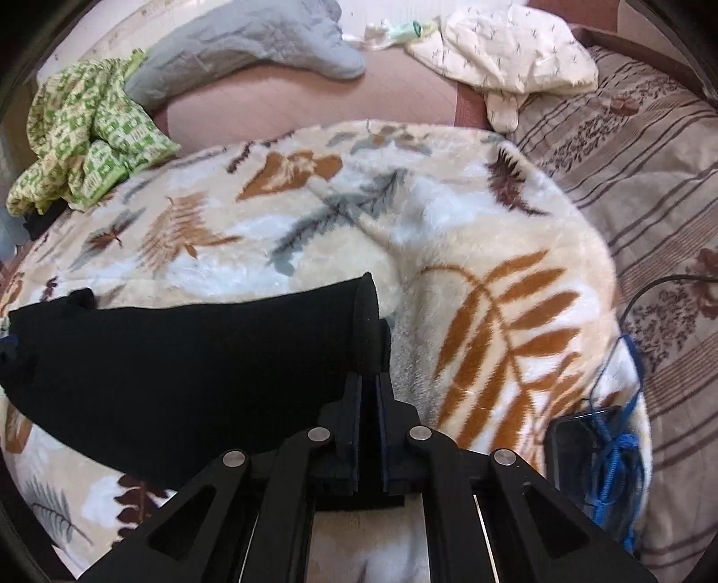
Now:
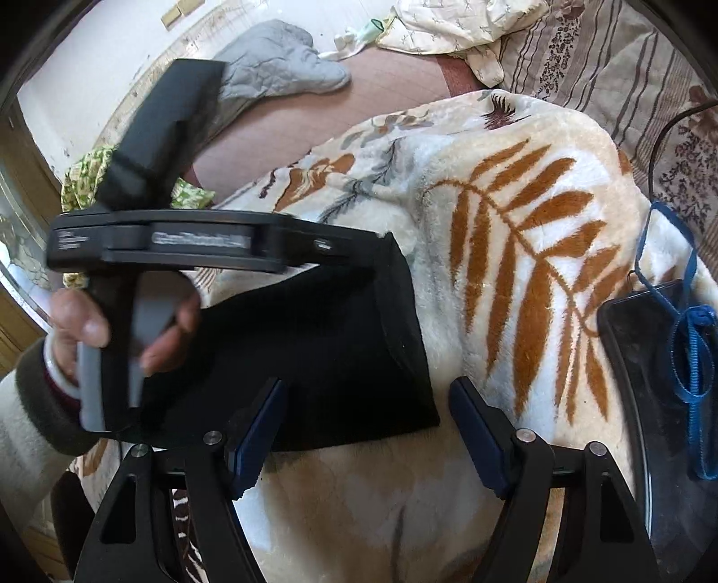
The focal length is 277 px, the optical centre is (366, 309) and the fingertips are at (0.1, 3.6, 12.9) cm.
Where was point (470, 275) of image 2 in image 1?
[457, 378]
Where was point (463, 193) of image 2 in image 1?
[474, 293]
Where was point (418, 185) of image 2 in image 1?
[425, 254]
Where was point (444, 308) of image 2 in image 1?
[417, 395]
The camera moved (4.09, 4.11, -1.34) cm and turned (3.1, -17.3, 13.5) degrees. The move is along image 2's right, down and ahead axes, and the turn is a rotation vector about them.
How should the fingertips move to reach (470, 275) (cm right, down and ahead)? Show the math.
In image 1: (457, 378)
Lens distortion: small
Corrected for the turn = (457, 378) rotated by (-3.1, 17.3, -13.5) degrees = (585, 369)
Parallax in x = 585 - 470 = 115 px
Pixels from centre = 585 - 366 = 219 px
Depth = (focal length * move right - pixels from centre * move ahead) / parallax = (277 * 4.09 - 219 * (-1.34)) / 115 = (1132.93 - (-293.46)) / 115 = 1426.39 / 115 = 12.4 cm
Right of the camera: about 4.9 cm
Down from the camera: about -1.6 cm
From the fingertips = (right, down, depth) - fingertips = (4.9, -1.6, 12.4) - (0.1, 3.6, 12.9) = (4.8, -5.2, -0.5) cm
Would closing now pinch that exact spot? no
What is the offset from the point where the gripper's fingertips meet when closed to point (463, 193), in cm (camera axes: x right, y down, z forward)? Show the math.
In image 1: (474, 293)
Lens distortion: large, but it has little effect on this depth
Corrected for the turn = (474, 293) rotated by (-3.1, 17.3, -13.5) degrees = (579, 266)
Parallax in x = 579 - 463 = 116 px
Pixels from centre = 579 - 366 = 213 px
Depth = (focal length * move right - pixels from centre * move ahead) / parallax = (277 * 4.09 - 213 * (-1.34)) / 116 = (1132.93 - (-285.42)) / 116 = 1418.35 / 116 = 12.2 cm
Right of the camera: about 4.8 cm
Down from the camera: about -5.7 cm
From the fingertips = (right, down, depth) - fingertips = (4.8, -5.7, 12.2) - (0.1, 3.6, 12.9) = (4.7, -9.3, -0.7) cm
Would closing now pinch that exact spot? no
